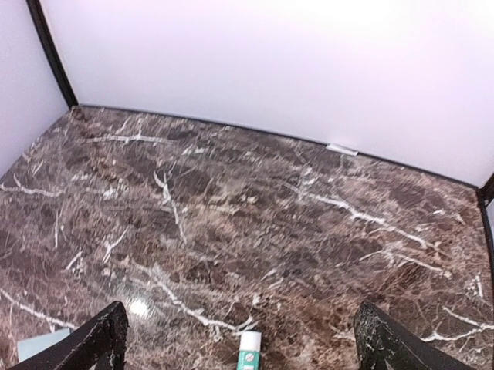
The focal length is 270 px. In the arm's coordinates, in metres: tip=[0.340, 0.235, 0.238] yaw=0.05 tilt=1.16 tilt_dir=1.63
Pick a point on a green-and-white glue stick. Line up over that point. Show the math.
Green-and-white glue stick: at (249, 356)
Spot straight below the gripper: (245, 356)
Offset right in the picture ~ 0.004 m
Offset up in the picture ~ 0.000 m
Picture right, in the arm's axes = (cos(yaw), sin(yaw)) = (cos(0.05), sin(0.05)) = (0.999, 0.050)
Picture up, in the arm's axes = (-sin(yaw), cos(yaw)) = (-0.050, 0.999)
Move = offset right * picture right + offset up * picture up = 0.004 * (0.999, 0.050) + 0.000 * (-0.050, 0.999) = (0.004, 0.000) m
Goal = tip + move = (0.340, 0.235) + (0.004, 0.000) = (0.344, 0.235) m
Length of the move = sqrt(0.004**2 + 0.000**2) = 0.004 m
Lined up already (within 0.02 m)? 0.004 < 0.02, so yes
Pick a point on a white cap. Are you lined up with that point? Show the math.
White cap: at (249, 338)
Spot straight below the gripper: (245, 356)
Offset right in the picture ~ 0.005 m
Offset up in the picture ~ 0.022 m
Picture right, in the arm's axes = (cos(yaw), sin(yaw)) = (cos(0.05), sin(0.05)) = (0.999, 0.050)
Picture up, in the arm's axes = (-sin(yaw), cos(yaw)) = (-0.050, 0.999)
Move = offset right * picture right + offset up * picture up = 0.005 * (0.999, 0.050) + 0.022 * (-0.050, 0.999) = (0.004, 0.022) m
Goal = tip + move = (0.340, 0.235) + (0.004, 0.022) = (0.344, 0.257) m
Length of the move = sqrt(0.004**2 + 0.022**2) = 0.022 m
Lined up (within 0.02 m)? 0.022 >= 0.02, so no
